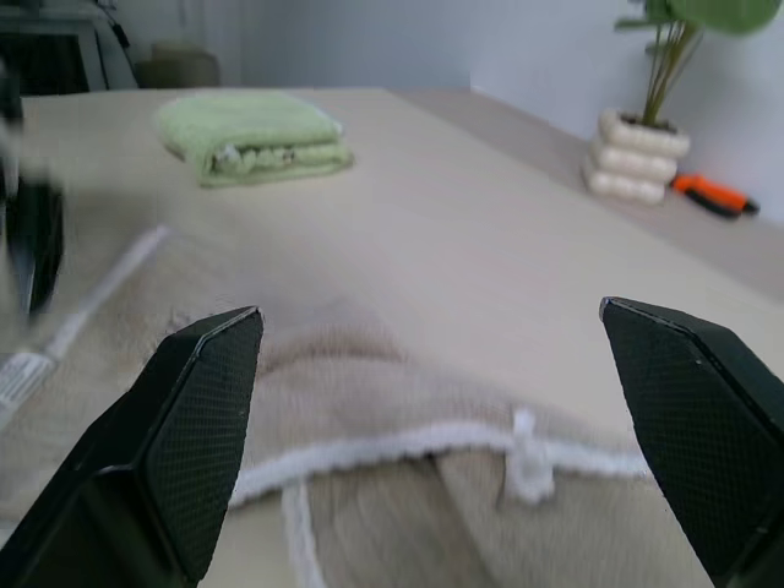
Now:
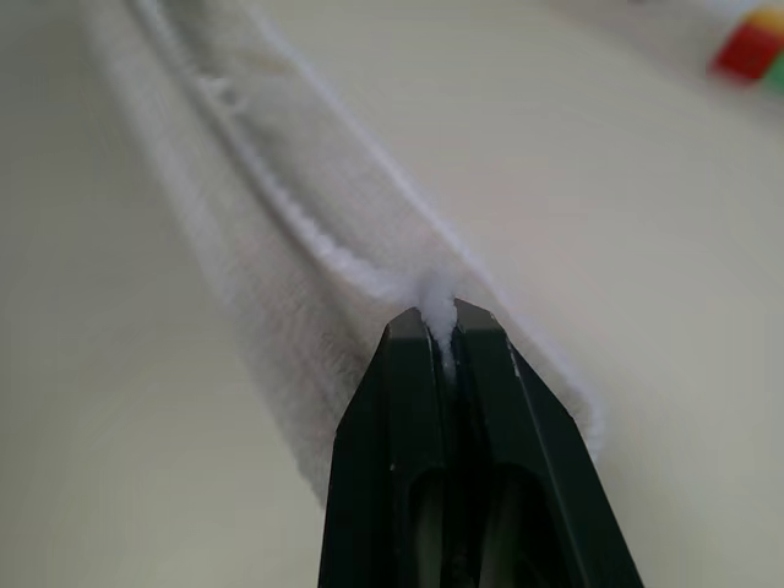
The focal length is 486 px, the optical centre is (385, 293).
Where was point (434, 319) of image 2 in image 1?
moved
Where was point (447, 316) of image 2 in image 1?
moved
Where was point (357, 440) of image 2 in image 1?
on the gripper
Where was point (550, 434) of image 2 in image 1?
on the gripper
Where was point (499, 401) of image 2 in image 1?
on the gripper
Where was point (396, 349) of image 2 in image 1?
on the gripper
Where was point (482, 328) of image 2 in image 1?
on the gripper
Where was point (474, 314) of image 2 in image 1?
on the gripper
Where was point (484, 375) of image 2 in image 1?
on the gripper
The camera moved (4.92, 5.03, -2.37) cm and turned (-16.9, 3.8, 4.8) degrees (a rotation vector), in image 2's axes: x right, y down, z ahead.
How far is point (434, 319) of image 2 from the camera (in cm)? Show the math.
Same point in image 1: it moved, so can't triangulate
Depth by eye ≈ 8.3 cm
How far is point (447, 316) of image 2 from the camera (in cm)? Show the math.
Same point in image 1: it moved, so can't triangulate
Depth by eye ≈ 8.3 cm
